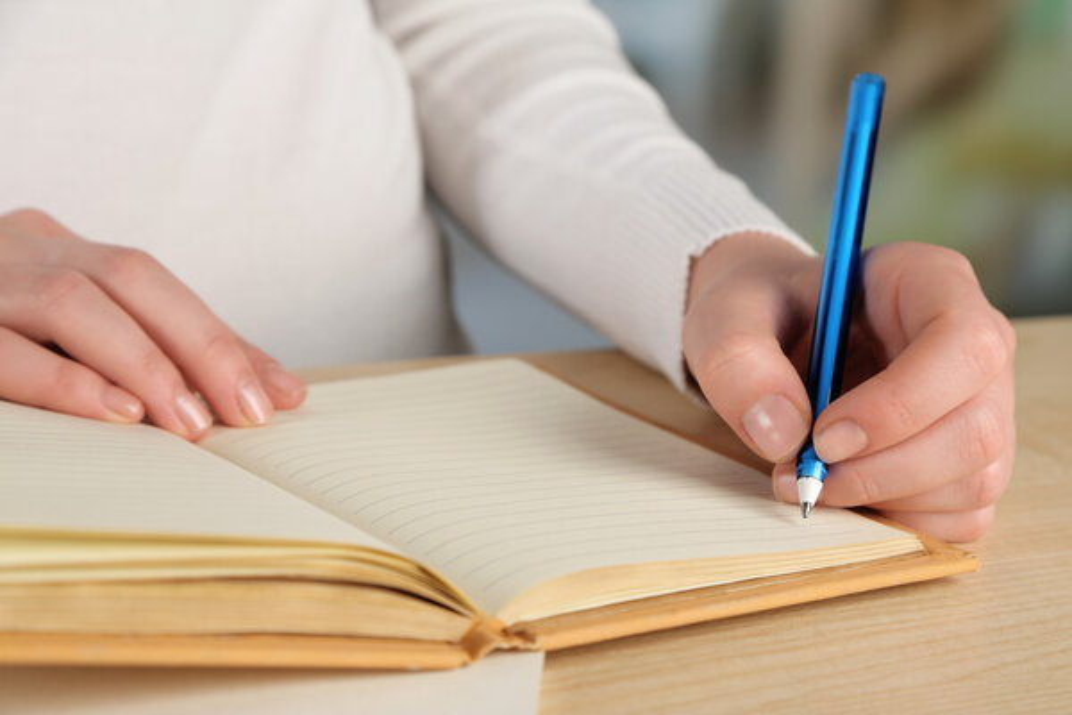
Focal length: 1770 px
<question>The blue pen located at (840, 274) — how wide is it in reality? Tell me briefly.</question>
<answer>To grasp the blue pen located at (840, 274), the gripper must open about 1.1cm.</answer>
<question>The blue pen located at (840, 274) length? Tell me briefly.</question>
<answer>Lengthwise, the blue pen located at (840, 274) comes in at around 13.2cm.</answer>
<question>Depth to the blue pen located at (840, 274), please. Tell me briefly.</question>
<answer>The estimated depth of the blue pen located at (840, 274) from the camera is 52.6cm.</answer>
